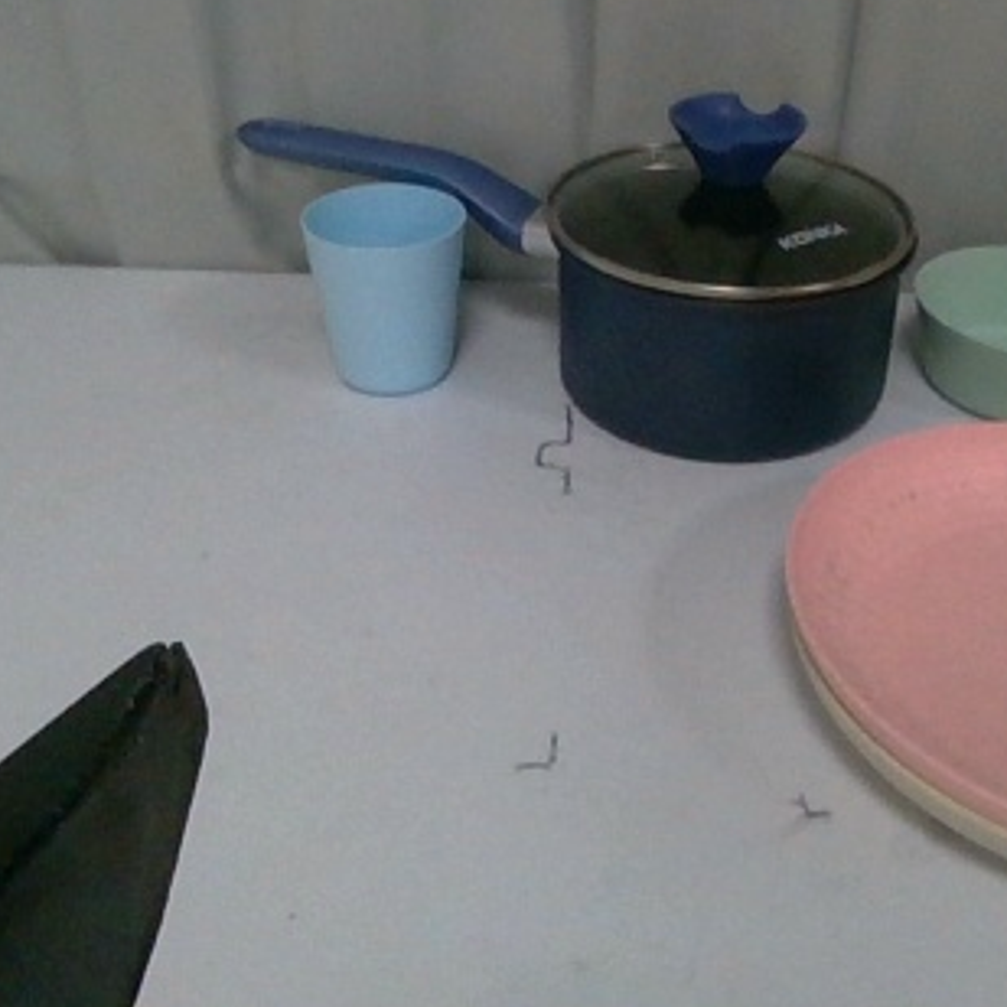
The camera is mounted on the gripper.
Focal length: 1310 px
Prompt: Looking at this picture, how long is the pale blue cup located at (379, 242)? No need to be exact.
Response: I make the pale blue cup located at (379, 242) about 4 inches.

